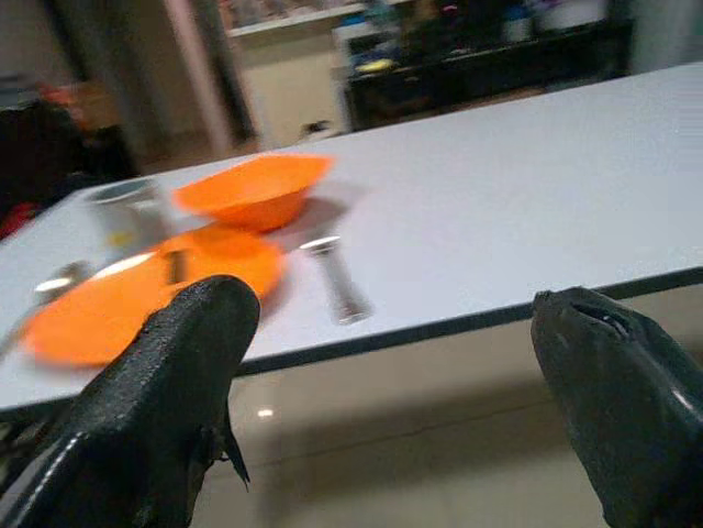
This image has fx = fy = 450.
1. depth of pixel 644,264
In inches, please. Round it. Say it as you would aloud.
Fourteen inches
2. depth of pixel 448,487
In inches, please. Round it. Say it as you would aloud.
Thirty-two inches
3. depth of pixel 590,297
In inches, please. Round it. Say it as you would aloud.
Three inches
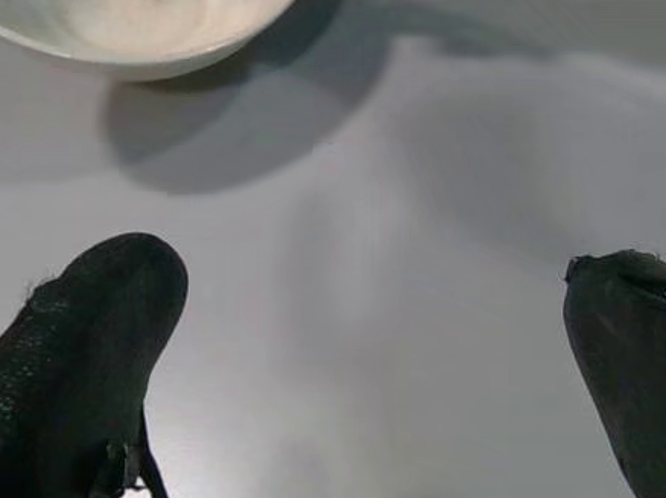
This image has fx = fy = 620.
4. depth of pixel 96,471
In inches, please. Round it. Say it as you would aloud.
Three inches
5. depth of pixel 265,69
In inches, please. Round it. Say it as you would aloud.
Thirteen inches
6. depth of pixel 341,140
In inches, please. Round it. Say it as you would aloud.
Thirteen inches
